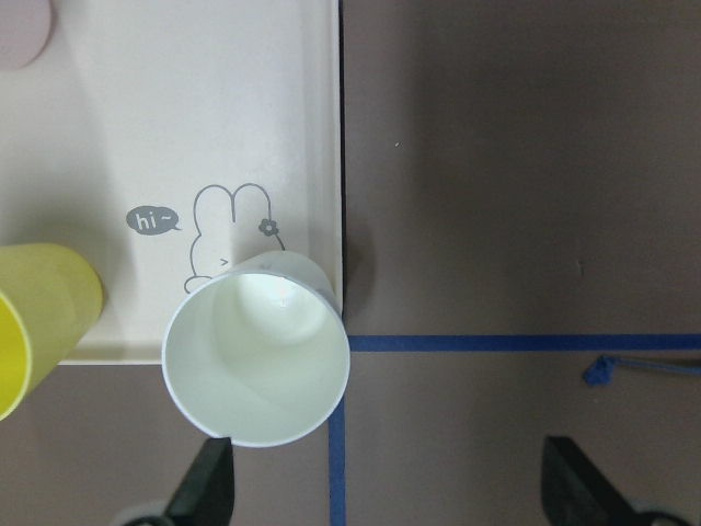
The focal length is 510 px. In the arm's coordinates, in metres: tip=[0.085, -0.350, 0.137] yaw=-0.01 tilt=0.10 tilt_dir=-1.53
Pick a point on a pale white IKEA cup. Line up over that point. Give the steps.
Pale white IKEA cup: pixel (256, 356)
Going straight down, the gripper lands at: (375, 315)
Gap right in the image ≈ -0.066 m
Gap up in the image ≈ -0.017 m
Image right, in the arm's axes = (cos(yaw), sin(yaw)) = (cos(-0.01), sin(-0.01)) = (1.000, -0.010)
Image up, in the arm's axes = (-sin(yaw), cos(yaw)) = (0.010, 1.000)
Move = gap right * image right + gap up * image up = -0.066 * (1.000, -0.010) + (-0.017) * (0.010, 1.000) = (-0.066, -0.016) m
Target = tip + move = (0.085, -0.350) + (-0.066, -0.016) = (0.019, -0.366) m
Length of the move = sqrt((-0.066)^2 + (-0.016)^2) = 0.068 m
Lined up before moving (within 0.02 m)? 0.068 >= 0.02, so no
